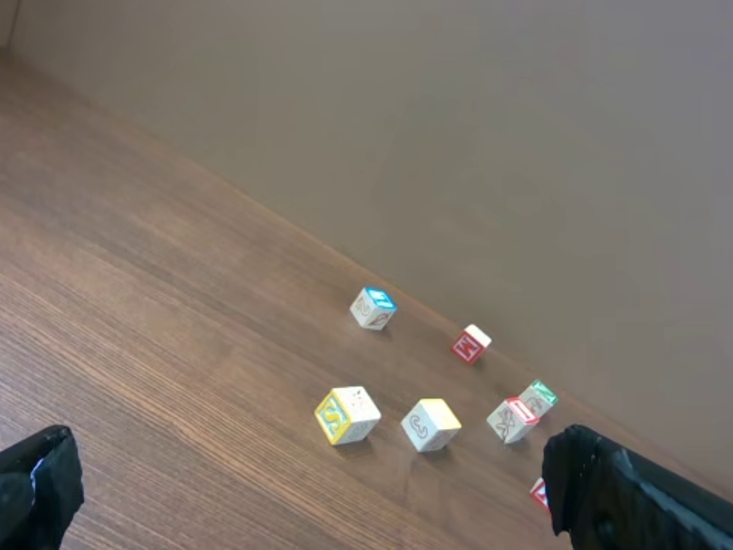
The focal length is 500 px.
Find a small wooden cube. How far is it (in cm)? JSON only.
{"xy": [347, 413], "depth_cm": 33.9}
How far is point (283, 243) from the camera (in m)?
0.57
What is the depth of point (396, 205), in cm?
59.7
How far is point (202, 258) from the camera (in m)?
0.46
